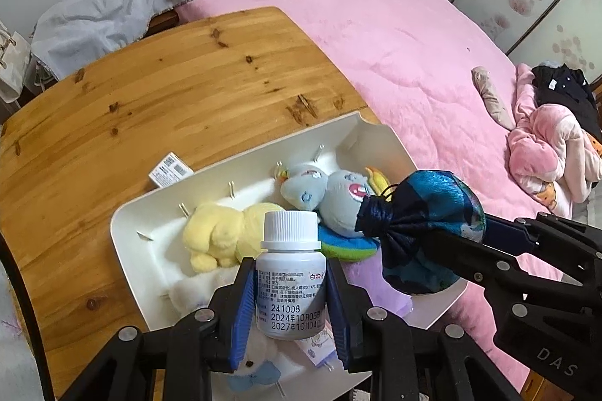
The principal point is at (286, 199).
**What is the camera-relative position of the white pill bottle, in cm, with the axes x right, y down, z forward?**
(0.2, 3.2, 10.1)

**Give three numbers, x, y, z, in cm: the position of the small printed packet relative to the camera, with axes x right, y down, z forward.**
(3.2, 15.5, 23.3)

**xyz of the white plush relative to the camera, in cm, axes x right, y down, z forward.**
(-2.8, 14.8, 19.3)

